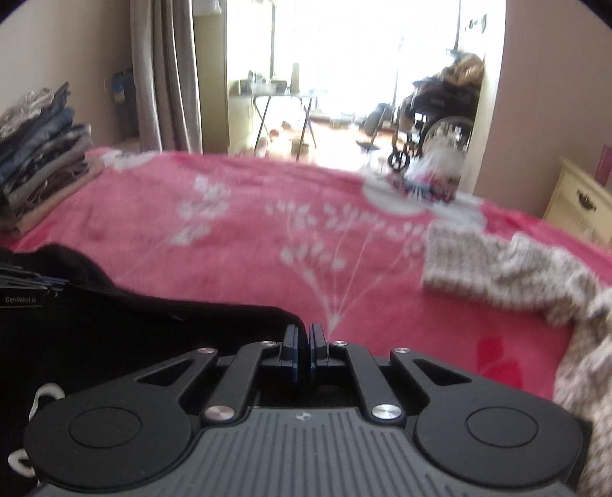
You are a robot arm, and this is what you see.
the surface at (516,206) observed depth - 109.4 centimeters
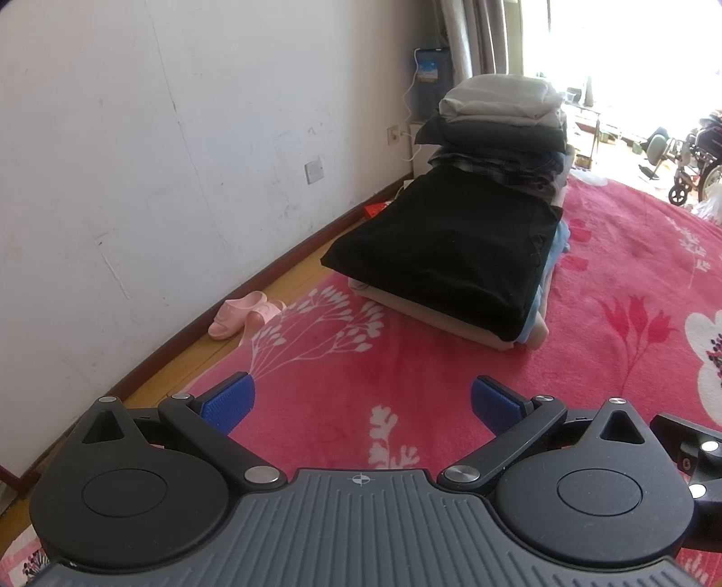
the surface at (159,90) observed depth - 70.7 centimeters
